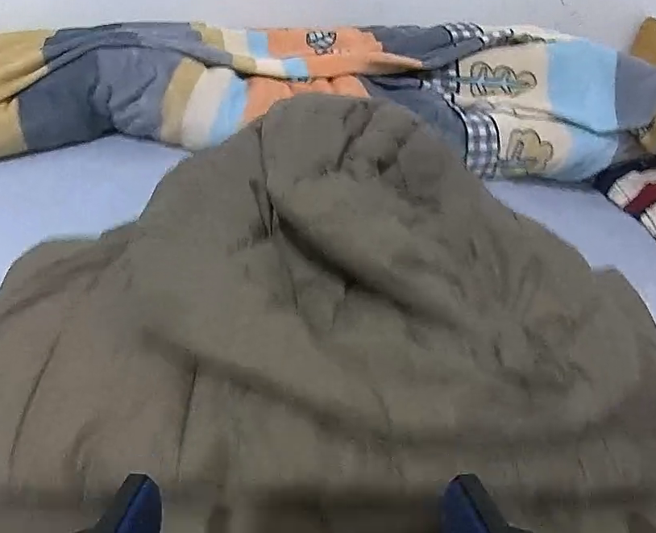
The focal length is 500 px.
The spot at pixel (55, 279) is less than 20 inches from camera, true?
Yep.
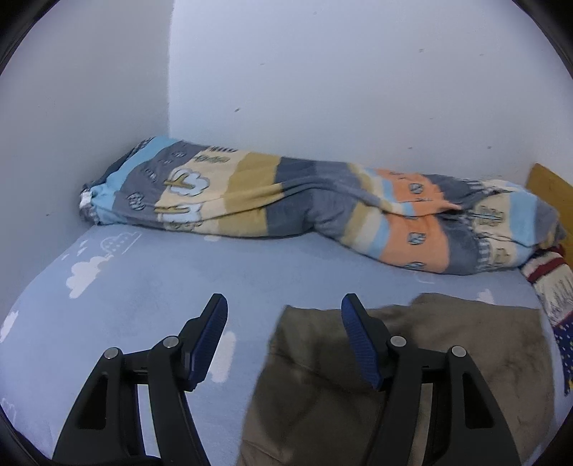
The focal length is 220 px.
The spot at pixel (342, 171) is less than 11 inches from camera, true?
Nope.
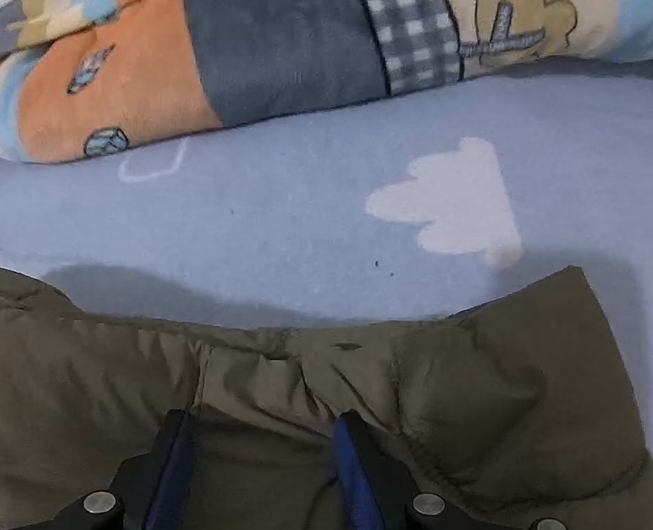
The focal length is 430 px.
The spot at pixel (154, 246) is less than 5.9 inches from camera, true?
Nope.
